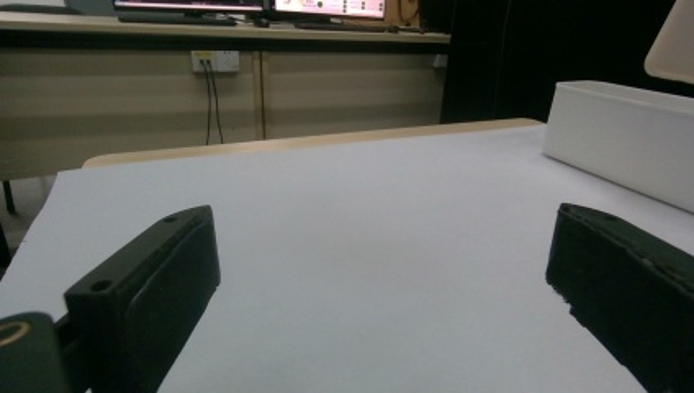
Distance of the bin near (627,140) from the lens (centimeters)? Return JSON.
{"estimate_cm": 38.9}
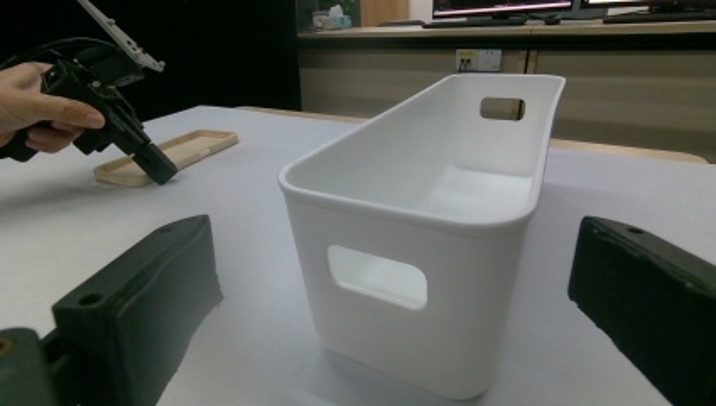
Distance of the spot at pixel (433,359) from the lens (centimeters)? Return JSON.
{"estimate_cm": 15.1}
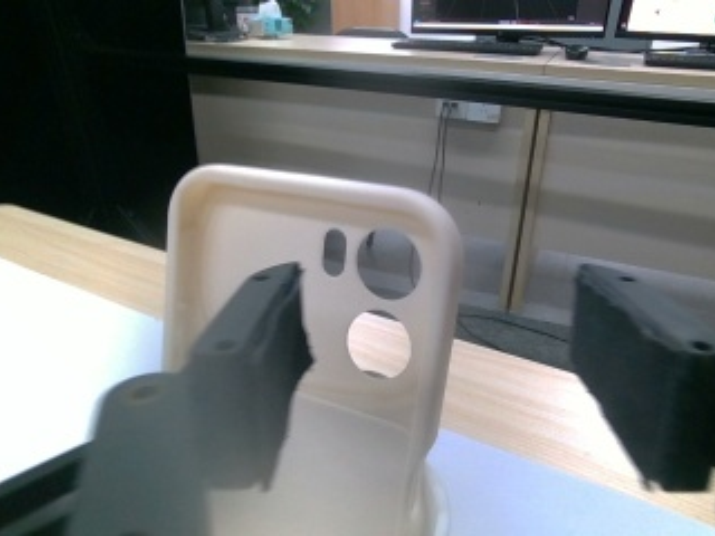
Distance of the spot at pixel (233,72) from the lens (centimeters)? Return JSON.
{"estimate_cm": 112.5}
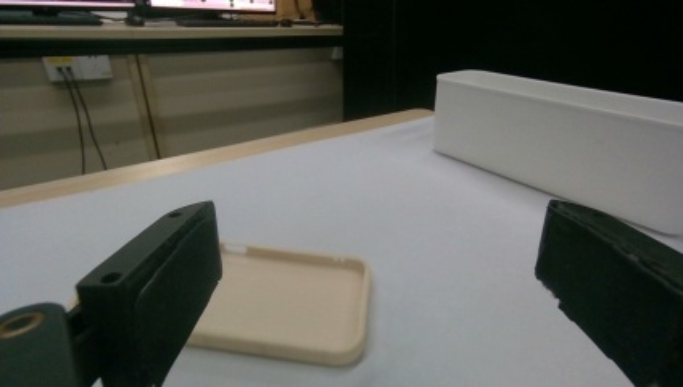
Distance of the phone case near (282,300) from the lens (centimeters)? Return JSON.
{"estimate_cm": 22.2}
